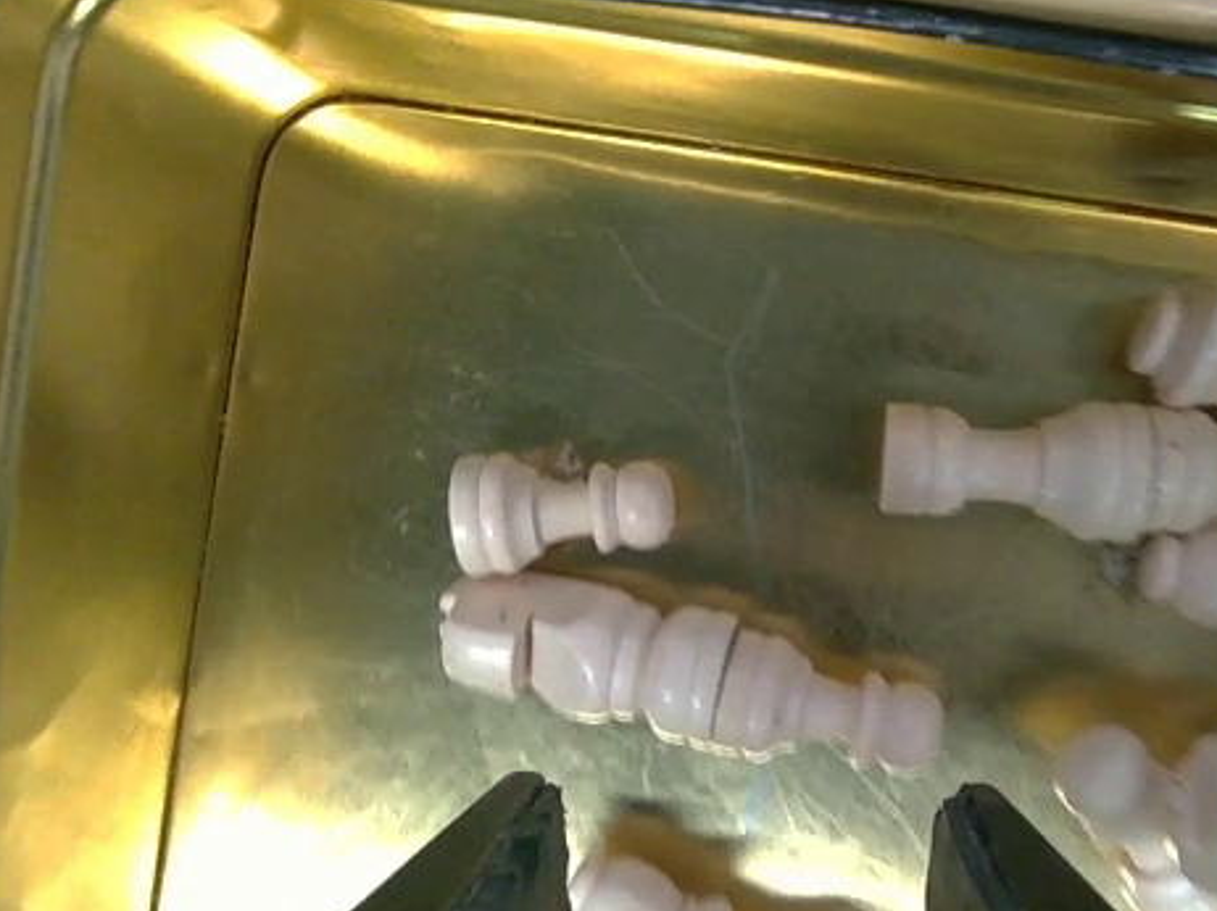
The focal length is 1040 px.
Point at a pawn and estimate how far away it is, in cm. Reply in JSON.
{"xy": [509, 514], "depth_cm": 13.0}
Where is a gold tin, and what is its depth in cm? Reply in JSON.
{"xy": [314, 225], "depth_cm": 14.4}
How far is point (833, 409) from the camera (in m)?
0.14
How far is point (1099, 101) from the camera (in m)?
0.10
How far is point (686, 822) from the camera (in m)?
0.14
